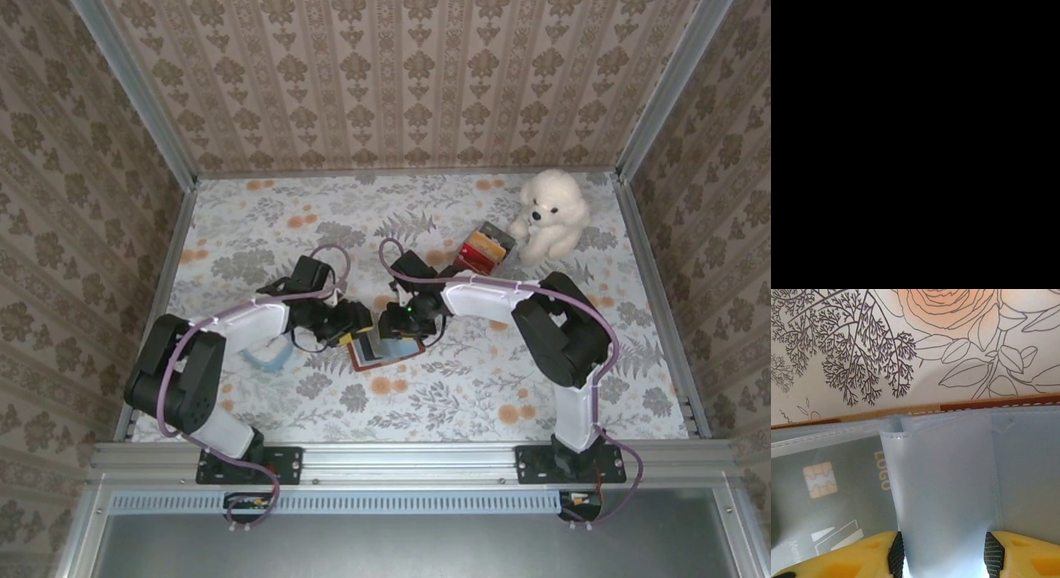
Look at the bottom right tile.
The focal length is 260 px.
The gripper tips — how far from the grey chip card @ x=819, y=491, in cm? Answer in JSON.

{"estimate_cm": 5.6}

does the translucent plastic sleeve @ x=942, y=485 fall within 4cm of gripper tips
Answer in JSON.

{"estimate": true}

